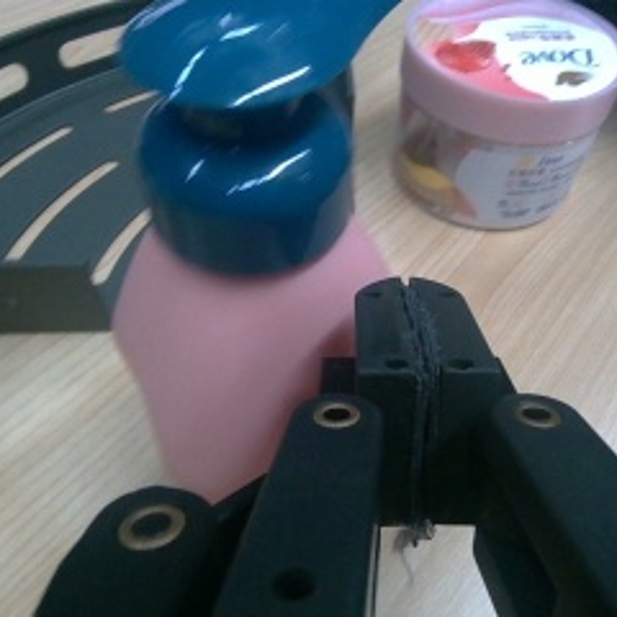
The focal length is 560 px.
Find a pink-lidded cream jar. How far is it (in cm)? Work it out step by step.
Position in the image: (512, 65)
Endpoints: (402, 108), (602, 118)
Size in the image = sqrt((602 - 402)^2 + (118 - 108)^2) = 200 px
Actual size ≈ 8.4 cm
Distance from the camera = focal length * actual size / size in the image = 560 * 8.4 / 200 = 23.5 cm
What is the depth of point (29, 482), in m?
0.18
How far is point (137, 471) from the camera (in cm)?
18.9
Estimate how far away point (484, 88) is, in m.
0.22
